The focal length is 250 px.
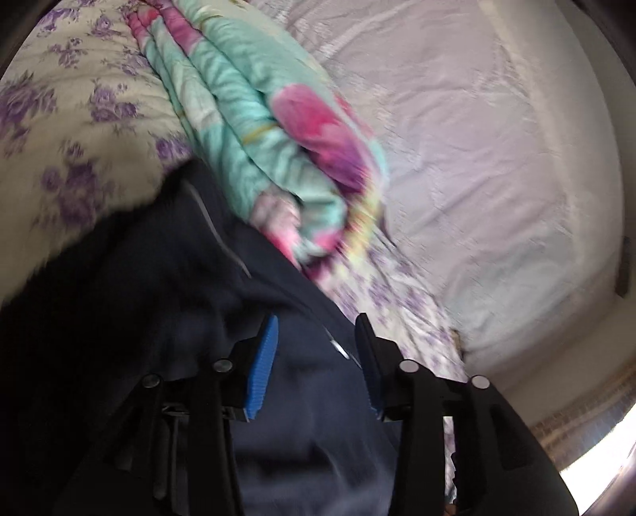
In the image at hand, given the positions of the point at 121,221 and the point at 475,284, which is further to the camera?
the point at 475,284

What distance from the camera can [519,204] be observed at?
47.0cm

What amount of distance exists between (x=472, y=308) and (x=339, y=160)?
25.09 inches

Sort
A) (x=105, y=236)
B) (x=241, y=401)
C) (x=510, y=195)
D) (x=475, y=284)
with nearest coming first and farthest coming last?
(x=241, y=401), (x=105, y=236), (x=510, y=195), (x=475, y=284)

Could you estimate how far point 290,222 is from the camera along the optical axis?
6.92 inches

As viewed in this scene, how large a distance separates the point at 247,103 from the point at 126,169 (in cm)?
10.6

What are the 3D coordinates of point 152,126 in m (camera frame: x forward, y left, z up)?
(0.131, 0.121, 0.100)

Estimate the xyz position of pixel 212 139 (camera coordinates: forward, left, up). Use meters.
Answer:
(0.166, 0.082, 0.097)

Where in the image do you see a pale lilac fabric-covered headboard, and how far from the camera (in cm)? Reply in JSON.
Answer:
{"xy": [477, 158], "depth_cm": 45.8}

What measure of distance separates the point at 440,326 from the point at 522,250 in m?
0.329

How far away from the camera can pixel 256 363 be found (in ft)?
0.266

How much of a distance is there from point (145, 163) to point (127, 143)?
0.021 metres

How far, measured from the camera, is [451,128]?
441 mm

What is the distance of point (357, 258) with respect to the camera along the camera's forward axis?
205 mm

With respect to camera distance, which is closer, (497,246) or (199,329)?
(199,329)

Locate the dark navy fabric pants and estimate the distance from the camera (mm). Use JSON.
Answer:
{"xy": [167, 301], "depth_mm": 107}

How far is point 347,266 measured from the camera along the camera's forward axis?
201mm

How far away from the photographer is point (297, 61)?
0.639 ft

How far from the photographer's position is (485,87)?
1.172ft
